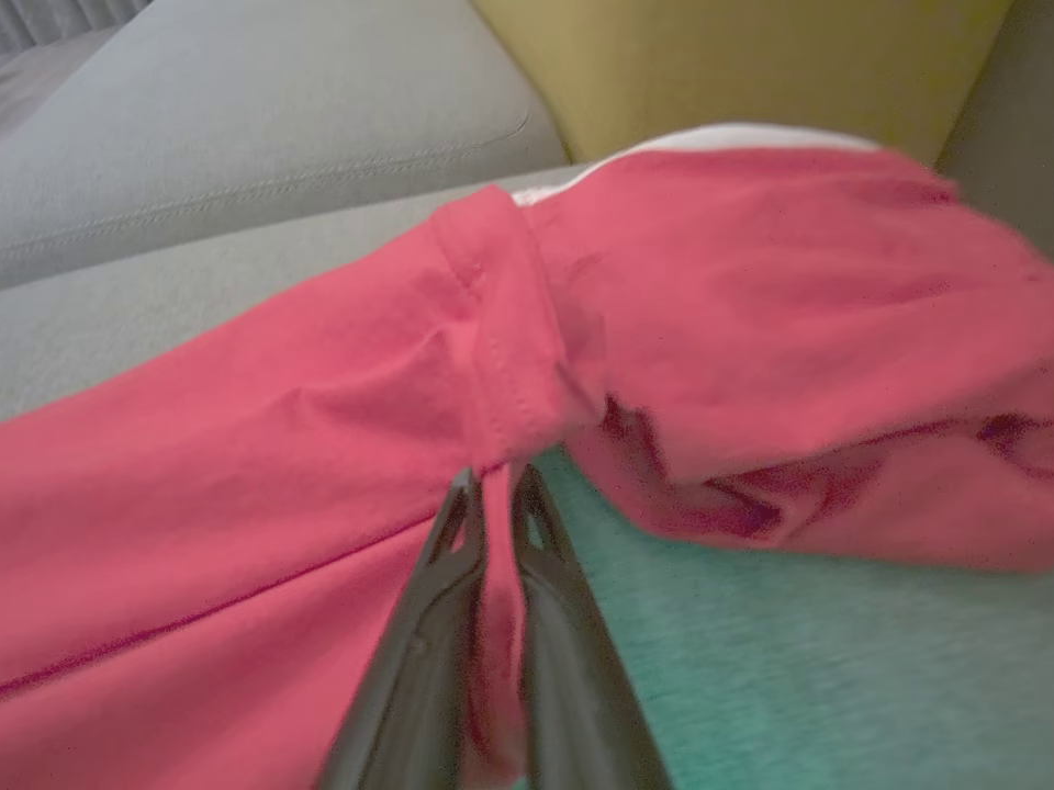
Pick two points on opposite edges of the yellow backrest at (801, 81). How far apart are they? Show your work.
Physical size ≈ 34.7 cm
Opposite edges: (533, 81), (973, 81)
Size in pixels = 973 - 533 = 440 px
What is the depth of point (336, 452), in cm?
13.0
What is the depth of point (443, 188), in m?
0.412
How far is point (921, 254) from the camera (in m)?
0.149
